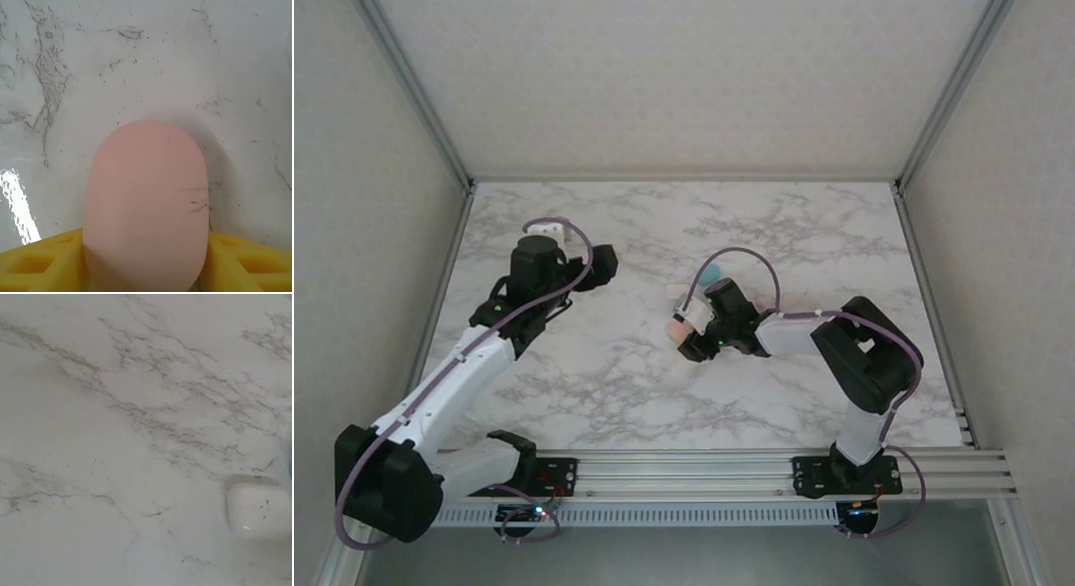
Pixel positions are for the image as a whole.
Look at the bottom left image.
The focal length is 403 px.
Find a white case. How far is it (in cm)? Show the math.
Location: (260, 510)
Edge pixels: (260, 485), (260, 538)
Size in the image = 538 - 485 = 53 px
True size ≈ 4.2 cm
Distance from the camera = focal length · true size / size in the image = 403 · 4.2 / 53 = 31.9 cm
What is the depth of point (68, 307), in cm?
36.5
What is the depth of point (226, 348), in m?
0.417
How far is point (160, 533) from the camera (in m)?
0.307
